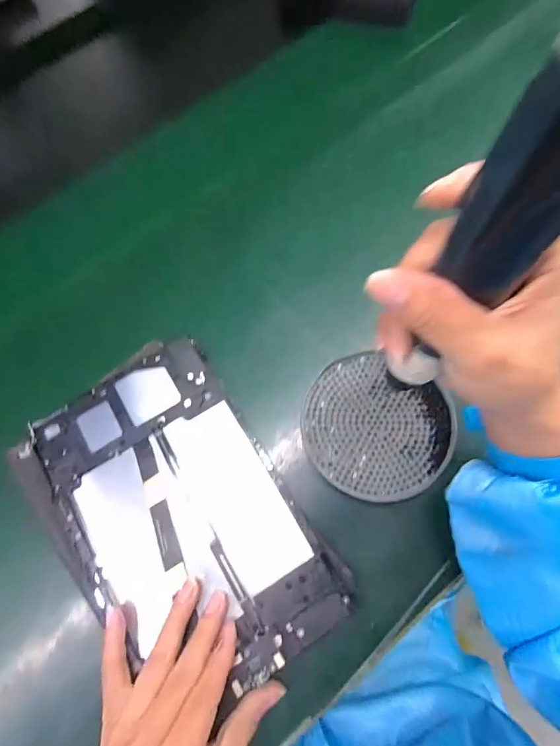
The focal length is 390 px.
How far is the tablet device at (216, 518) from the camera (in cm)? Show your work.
Opposite edges: (86, 390), (277, 673)
Actual size ≈ 24.8 cm
Size in pixels = √((277 - 86)² + (673 - 390)²) = 341 px
Distance from the camera = focal length · actual size / size in pixels = 390 · 24.8 / 341 = 28.4 cm
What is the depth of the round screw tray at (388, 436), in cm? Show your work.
Opposite edges: (300, 426), (457, 426)
Actual size ≈ 12.2 cm
Size in pixels = 457 - 300 = 157 px
Distance from the camera = focal length · actual size / size in pixels = 390 · 12.2 / 157 = 30.3 cm
